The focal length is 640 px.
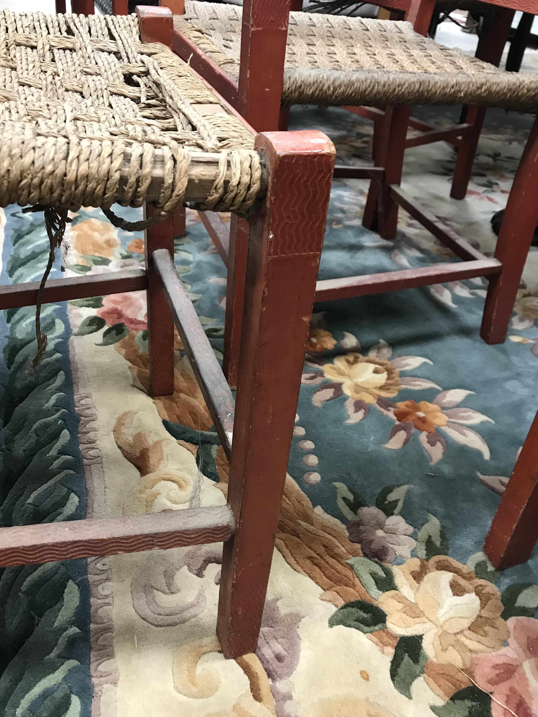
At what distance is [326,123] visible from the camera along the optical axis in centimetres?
204

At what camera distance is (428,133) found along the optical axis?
1508mm

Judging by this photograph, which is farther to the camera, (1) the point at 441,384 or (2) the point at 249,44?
(1) the point at 441,384

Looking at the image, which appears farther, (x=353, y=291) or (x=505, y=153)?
(x=505, y=153)

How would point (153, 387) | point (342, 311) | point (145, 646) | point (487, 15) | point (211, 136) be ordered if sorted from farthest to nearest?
point (487, 15) > point (342, 311) > point (153, 387) > point (145, 646) > point (211, 136)

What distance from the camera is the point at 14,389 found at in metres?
0.92

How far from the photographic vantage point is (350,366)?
1.06 metres

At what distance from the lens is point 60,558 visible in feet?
1.72

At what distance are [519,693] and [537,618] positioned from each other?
3.7 inches

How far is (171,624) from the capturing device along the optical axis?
0.66m

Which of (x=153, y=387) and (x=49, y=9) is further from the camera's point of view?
(x=49, y=9)

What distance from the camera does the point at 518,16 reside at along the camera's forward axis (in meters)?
2.47

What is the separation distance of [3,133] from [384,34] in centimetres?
86

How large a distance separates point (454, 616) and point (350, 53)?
0.76 m

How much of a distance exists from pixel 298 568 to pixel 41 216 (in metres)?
1.02

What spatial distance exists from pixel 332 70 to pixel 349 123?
1.33 m

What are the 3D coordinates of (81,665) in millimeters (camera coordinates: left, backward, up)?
(177, -611, -290)

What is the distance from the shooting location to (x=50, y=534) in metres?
0.52

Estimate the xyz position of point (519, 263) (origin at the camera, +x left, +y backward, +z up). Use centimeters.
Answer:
(-44, -111, 17)

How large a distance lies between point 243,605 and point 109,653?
5.6 inches

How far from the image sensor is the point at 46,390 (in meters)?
0.93

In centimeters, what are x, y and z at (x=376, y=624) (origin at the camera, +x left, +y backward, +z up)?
(-11, -68, -28)

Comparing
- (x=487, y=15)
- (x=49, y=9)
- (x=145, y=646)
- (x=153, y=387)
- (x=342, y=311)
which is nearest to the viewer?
(x=145, y=646)
